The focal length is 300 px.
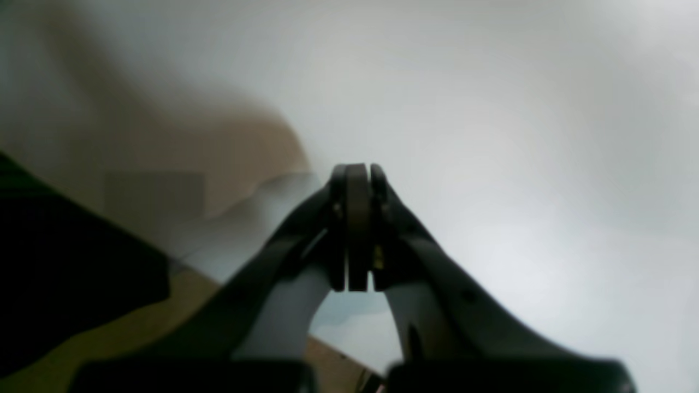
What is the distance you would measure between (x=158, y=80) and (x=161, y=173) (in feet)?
0.164

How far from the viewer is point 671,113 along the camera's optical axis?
154 millimetres

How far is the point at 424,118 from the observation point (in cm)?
15.6

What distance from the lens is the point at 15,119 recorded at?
159 mm

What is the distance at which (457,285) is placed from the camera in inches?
2.53

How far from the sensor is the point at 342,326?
0.526 ft

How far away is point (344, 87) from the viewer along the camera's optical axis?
0.512 feet

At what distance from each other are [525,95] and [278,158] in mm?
134

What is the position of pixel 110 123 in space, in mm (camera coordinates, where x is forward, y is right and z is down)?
(159, -133, -41)

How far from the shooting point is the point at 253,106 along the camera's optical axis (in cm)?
15.8

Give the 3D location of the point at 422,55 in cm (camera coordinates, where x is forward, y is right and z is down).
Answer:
(15.5, 3.5, -7.5)

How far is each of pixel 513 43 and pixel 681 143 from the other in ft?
0.347

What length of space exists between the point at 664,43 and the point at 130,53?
11.17 inches

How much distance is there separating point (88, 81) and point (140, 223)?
8.2 centimetres

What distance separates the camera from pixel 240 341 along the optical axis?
52mm

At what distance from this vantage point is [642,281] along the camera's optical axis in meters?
0.159

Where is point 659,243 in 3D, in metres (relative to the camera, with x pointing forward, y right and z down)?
(0.158, 0.165, 0.024)

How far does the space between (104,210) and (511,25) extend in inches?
9.38
